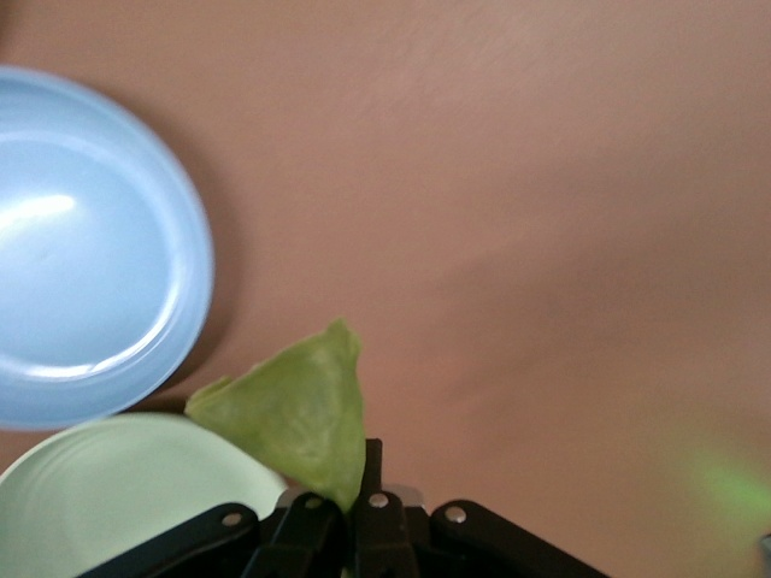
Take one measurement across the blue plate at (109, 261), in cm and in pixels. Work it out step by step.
True size ≈ 17.4 cm
Opposite edges: (106, 99), (106, 414)
Size in the image = 414 - 99 = 315 px
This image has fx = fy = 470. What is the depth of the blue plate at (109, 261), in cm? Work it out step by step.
Depth = focal length × true size / size in the image = 470 × 17.4 / 315 = 26.0 cm
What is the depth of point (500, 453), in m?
0.343
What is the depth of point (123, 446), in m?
0.286
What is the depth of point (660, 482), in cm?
37.4
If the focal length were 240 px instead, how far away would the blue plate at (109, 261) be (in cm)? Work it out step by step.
Depth = focal length × true size / size in the image = 240 × 17.4 / 315 = 13.3 cm
